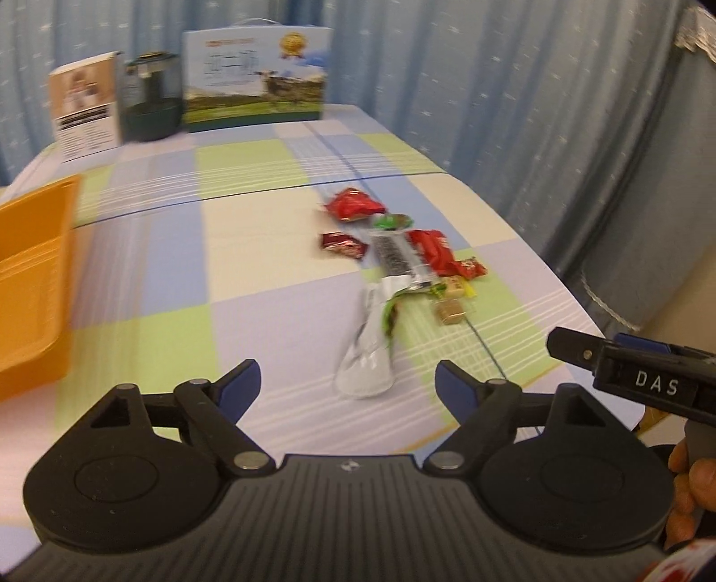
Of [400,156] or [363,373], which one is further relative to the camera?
[400,156]

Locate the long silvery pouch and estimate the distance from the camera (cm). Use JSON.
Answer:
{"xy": [369, 358], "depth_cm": 24.6}

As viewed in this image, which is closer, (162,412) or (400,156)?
(162,412)

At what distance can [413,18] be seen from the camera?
0.63m

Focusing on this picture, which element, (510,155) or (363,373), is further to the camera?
(510,155)

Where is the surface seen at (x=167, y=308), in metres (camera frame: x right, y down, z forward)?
(-0.158, 0.022, 0.259)

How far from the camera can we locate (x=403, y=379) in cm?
24.6

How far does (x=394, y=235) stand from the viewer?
0.34 m

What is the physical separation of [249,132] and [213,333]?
439 mm

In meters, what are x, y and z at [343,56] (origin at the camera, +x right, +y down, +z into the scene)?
(-0.018, -0.566, 0.699)

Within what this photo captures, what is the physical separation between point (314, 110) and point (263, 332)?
52.4cm

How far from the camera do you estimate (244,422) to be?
8.01 inches

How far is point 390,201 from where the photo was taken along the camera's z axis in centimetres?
42.8

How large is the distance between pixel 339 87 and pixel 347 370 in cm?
76.7

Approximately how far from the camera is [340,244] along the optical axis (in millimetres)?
329

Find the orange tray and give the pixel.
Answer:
(31, 287)

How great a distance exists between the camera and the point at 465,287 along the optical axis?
0.32m

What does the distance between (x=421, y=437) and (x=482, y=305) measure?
0.15 metres

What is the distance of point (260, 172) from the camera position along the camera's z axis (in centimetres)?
44.0
